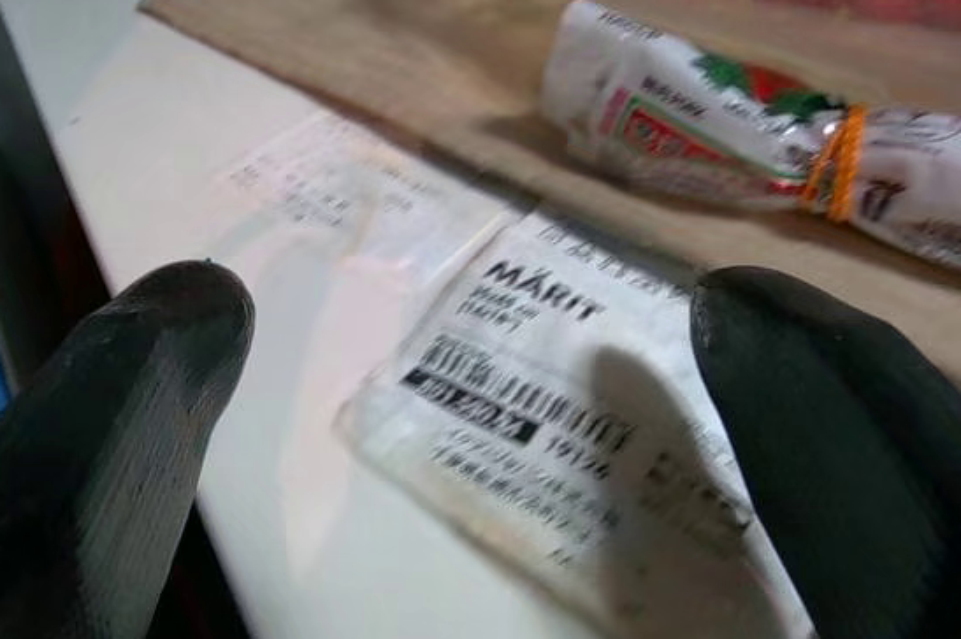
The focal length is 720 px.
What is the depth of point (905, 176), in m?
0.129
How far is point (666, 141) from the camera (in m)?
0.146
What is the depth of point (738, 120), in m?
0.136
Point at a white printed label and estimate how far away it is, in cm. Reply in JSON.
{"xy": [577, 406], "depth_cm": 12.2}
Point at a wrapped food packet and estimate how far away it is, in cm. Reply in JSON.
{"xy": [751, 150], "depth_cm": 13.7}
